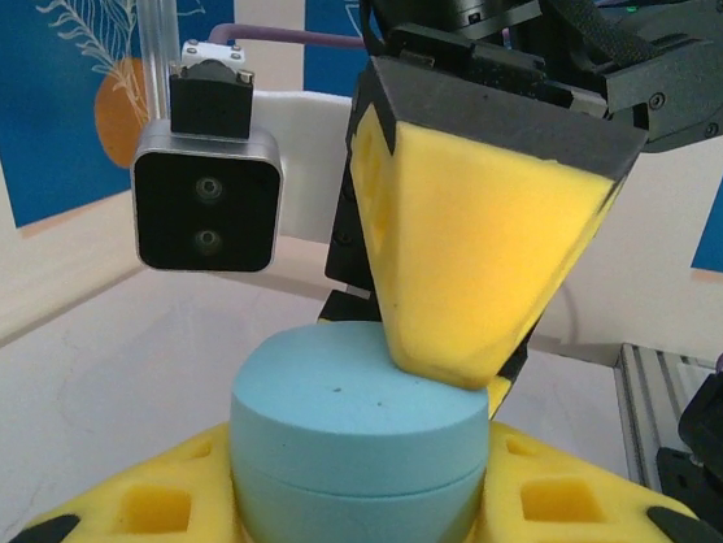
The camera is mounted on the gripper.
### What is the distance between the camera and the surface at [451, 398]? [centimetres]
Roughly 7.1 cm from the viewpoint.

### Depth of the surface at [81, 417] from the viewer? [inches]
Roughly 20.0 in from the viewpoint.

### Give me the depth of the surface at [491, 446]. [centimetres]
7.7 cm or so.

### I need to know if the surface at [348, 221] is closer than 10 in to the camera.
yes

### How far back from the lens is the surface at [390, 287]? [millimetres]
Maybe 80 mm.

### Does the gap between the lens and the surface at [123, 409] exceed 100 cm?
no

